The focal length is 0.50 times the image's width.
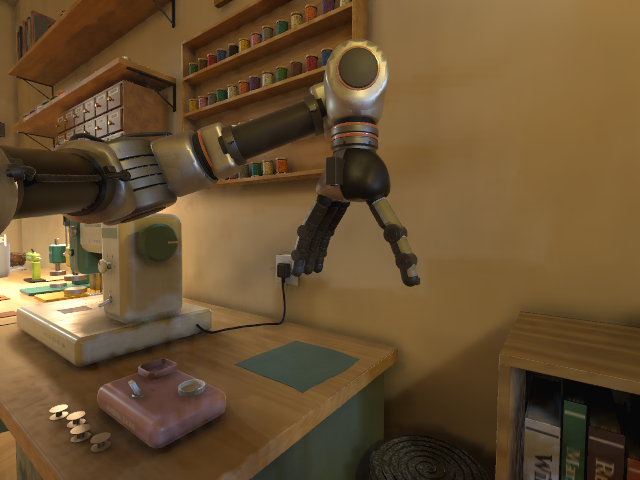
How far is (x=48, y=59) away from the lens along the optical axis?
1690mm

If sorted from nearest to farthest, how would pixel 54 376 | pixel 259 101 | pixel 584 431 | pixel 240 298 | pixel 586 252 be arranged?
pixel 584 431 → pixel 586 252 → pixel 54 376 → pixel 259 101 → pixel 240 298

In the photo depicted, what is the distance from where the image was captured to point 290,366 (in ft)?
2.116

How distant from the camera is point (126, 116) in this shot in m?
1.156

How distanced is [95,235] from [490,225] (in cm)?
88.6

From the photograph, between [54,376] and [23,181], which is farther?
[54,376]

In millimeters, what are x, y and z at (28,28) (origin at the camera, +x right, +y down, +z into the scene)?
(-1511, -1096, 1725)

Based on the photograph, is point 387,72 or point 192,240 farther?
point 192,240

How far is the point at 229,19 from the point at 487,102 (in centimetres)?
78.4

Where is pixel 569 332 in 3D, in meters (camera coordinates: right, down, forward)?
(0.353, 0.131, 0.471)

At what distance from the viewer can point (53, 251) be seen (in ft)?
4.351

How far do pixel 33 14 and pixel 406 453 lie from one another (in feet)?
8.061

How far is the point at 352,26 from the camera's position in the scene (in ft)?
2.416

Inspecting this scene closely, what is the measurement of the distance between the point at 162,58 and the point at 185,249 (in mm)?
752

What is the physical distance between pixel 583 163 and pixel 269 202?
72.5 cm

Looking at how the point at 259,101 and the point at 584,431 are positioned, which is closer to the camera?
the point at 584,431

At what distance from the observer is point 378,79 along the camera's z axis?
385mm

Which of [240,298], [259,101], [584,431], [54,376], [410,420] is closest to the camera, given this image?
[584,431]

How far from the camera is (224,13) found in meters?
1.071

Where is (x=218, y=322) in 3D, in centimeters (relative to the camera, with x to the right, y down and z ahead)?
(-28.6, 23.2, 93.7)

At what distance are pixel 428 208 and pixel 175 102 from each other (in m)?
1.043

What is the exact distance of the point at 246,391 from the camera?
54.8 centimetres

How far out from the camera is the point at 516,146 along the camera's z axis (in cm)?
60.7
